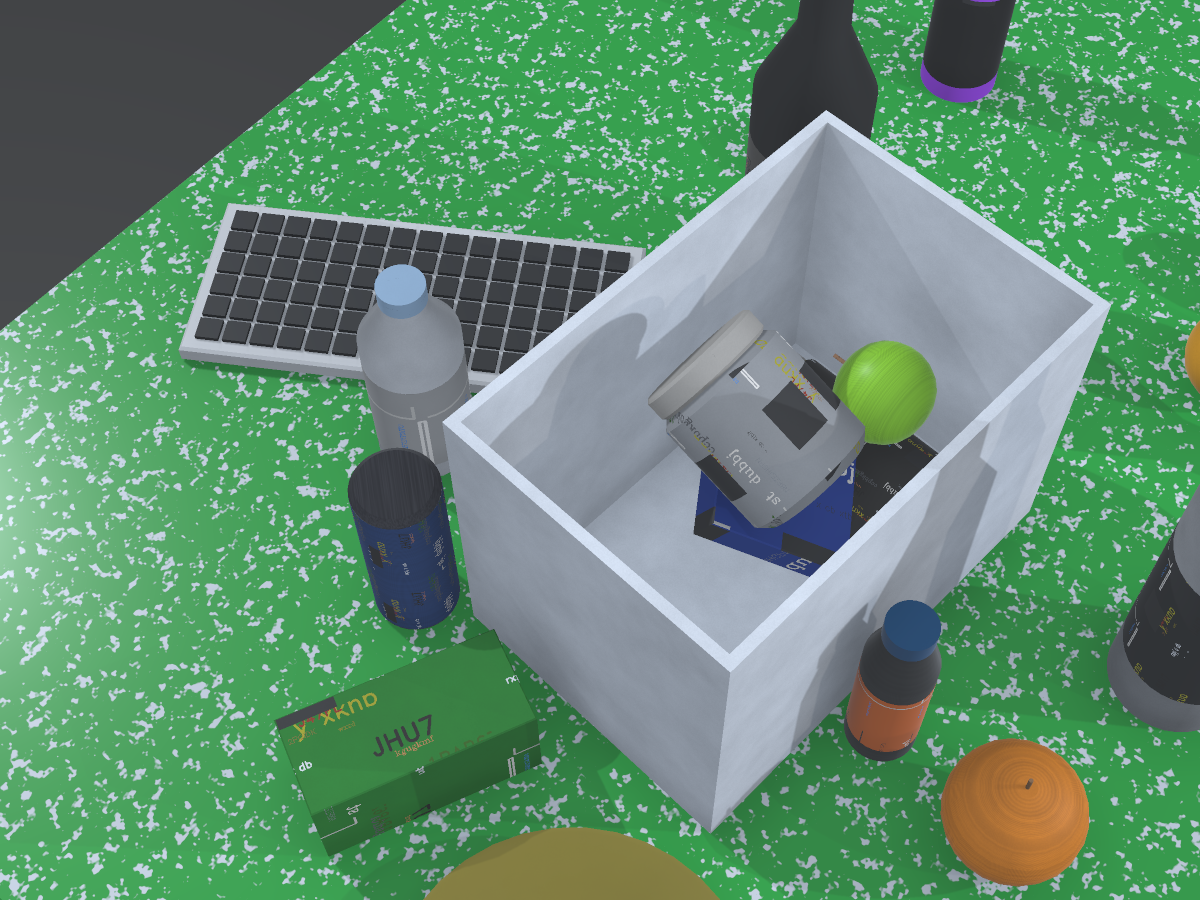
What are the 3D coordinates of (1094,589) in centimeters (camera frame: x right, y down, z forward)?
(30.8, 8.7, 107.8)

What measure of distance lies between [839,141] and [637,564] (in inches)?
11.39

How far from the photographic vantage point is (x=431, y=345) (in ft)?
3.362

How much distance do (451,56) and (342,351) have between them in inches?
11.61

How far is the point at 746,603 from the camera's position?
1.072m

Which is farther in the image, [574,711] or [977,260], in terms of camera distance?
[574,711]

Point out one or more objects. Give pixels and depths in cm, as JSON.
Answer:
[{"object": "bottle", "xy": [894, 682], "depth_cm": 93.4}]

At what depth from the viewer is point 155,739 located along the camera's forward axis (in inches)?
40.62

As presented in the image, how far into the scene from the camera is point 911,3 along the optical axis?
1.352 metres

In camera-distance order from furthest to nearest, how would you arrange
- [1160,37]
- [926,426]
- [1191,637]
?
[1160,37] > [926,426] > [1191,637]

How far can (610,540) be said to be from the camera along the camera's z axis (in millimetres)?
1097

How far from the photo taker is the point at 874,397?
988mm

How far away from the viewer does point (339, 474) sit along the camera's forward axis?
112.9 centimetres

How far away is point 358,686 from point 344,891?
0.386 ft

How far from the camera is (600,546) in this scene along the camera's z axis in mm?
847

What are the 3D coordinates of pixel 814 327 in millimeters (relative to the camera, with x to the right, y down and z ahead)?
(142, -81, 1146)

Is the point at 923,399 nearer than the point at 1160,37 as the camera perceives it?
Yes

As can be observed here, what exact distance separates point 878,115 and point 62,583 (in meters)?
0.670
